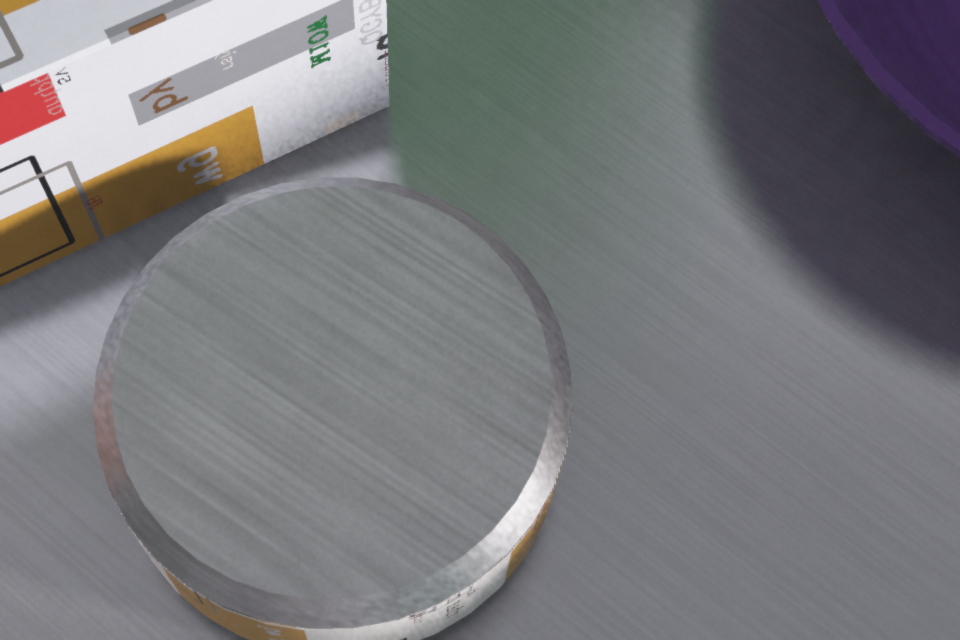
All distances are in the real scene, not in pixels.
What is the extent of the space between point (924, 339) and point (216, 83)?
0.15 metres

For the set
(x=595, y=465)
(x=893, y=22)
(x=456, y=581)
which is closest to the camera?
(x=456, y=581)

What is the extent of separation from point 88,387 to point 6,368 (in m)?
0.02

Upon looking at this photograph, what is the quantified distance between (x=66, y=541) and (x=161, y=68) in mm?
92

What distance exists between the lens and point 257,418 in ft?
0.88

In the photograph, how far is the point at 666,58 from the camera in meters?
0.34

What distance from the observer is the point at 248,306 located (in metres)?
0.28

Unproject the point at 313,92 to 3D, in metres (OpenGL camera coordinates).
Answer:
(-0.033, 0.046, -0.312)

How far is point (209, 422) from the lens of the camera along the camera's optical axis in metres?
0.27

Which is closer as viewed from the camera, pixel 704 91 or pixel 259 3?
pixel 259 3

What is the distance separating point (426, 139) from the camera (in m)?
0.33

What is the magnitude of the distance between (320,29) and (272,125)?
1.14 inches

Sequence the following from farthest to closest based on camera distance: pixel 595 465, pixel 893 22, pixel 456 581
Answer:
pixel 893 22 > pixel 595 465 > pixel 456 581

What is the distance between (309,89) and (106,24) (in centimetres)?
5.5

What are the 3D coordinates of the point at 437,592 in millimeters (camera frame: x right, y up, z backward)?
(-7, -46, -262)

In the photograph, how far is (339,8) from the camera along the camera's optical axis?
0.952 ft

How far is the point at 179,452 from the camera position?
0.27 m

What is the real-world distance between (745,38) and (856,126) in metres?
0.03

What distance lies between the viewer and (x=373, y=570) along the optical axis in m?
0.26

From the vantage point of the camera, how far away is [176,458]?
26.6 cm

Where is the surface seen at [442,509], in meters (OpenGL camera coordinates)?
(-0.006, -0.032, -0.265)

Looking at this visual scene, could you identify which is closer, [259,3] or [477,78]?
[259,3]

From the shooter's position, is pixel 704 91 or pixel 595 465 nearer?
pixel 595 465
